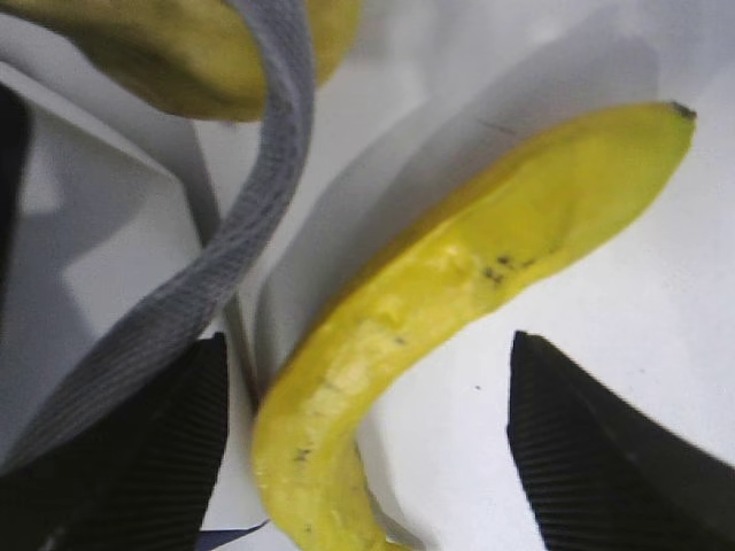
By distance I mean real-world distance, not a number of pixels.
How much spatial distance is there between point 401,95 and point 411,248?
60 millimetres

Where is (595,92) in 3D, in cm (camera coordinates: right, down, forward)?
(6.3, -4.5, 15.9)

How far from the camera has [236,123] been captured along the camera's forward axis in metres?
0.19

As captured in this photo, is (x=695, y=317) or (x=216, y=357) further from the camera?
(x=695, y=317)

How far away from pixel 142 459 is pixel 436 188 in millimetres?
129

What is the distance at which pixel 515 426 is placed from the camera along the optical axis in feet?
0.38

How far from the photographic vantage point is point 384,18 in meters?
0.17

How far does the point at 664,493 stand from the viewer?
0.217 ft

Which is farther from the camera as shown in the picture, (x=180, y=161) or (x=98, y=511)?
(x=180, y=161)

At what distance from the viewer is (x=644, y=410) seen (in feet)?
0.61

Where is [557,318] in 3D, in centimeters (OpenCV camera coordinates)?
(6.1, 2.1, 18.5)

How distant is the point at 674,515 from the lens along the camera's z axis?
62 millimetres

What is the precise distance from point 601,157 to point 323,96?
0.312 ft

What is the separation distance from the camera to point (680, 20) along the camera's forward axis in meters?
0.15

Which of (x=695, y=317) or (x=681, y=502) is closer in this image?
(x=681, y=502)

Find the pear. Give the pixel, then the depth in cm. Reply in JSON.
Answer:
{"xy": [172, 57], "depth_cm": 11.9}

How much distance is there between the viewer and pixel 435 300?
5.70 inches

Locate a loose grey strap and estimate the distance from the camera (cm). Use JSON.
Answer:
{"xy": [230, 242], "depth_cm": 10.4}

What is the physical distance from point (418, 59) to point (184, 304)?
11.0cm
